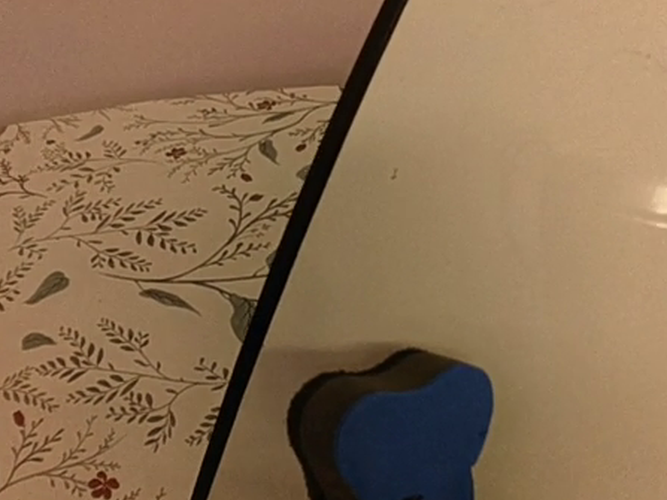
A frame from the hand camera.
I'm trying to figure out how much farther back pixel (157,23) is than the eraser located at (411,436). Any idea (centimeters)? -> About 30.0 cm.
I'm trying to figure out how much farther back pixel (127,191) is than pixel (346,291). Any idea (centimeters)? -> About 21.8 cm.
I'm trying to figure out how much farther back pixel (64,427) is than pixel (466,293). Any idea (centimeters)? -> About 10.9 cm.
